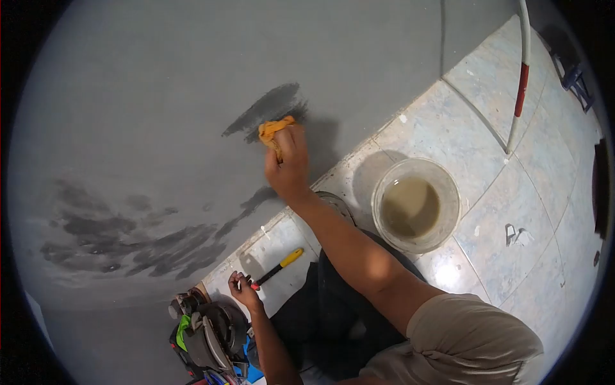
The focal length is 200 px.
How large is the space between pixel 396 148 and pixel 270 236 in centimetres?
55.0

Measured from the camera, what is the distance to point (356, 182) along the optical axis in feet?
2.047

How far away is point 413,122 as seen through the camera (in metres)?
0.558

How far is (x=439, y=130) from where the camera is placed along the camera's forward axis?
0.514 m

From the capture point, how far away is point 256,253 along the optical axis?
741 mm

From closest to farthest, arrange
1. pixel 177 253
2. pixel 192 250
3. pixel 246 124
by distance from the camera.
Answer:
pixel 246 124
pixel 177 253
pixel 192 250

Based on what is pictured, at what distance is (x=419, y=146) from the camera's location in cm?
54.5

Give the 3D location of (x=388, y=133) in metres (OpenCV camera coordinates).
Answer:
(0.268, -0.183, 0.592)

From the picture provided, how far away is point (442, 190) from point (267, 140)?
16.73 inches

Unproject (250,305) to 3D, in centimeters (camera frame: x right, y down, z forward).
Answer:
(-17.9, 36.4, 52.0)

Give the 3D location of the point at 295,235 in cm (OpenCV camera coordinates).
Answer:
(-4.2, 16.3, 68.9)

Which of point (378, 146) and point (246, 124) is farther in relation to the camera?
point (378, 146)

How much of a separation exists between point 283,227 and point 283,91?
51.1cm

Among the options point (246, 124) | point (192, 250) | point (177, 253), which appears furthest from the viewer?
point (192, 250)

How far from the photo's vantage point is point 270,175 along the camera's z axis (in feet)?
1.144

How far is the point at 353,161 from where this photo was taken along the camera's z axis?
63.2 centimetres

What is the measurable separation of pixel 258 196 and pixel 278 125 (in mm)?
261

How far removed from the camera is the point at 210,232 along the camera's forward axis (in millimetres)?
540

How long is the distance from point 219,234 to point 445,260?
72.3 centimetres

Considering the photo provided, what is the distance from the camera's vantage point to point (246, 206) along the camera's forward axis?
1.796ft

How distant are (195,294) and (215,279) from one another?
8.95 inches

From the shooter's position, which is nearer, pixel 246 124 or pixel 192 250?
pixel 246 124

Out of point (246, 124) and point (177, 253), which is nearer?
point (246, 124)
